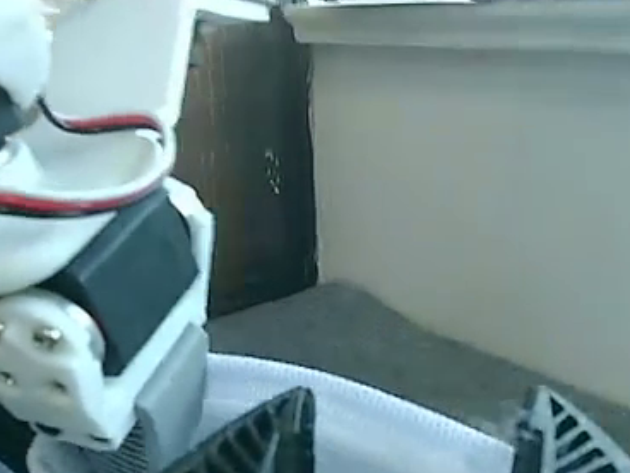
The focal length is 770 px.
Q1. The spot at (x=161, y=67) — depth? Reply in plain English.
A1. The spot at (x=161, y=67) has a depth from the camera of 17 centimetres.

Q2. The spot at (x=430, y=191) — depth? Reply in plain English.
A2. The spot at (x=430, y=191) has a depth from the camera of 64 centimetres.

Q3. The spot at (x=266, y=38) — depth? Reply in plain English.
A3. The spot at (x=266, y=38) has a depth from the camera of 73 centimetres.

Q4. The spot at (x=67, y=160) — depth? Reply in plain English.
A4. The spot at (x=67, y=160) has a depth from the camera of 16 centimetres.

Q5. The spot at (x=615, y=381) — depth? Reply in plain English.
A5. The spot at (x=615, y=381) has a depth from the camera of 53 centimetres.

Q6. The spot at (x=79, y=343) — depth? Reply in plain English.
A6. The spot at (x=79, y=343) has a depth from the camera of 14 centimetres.

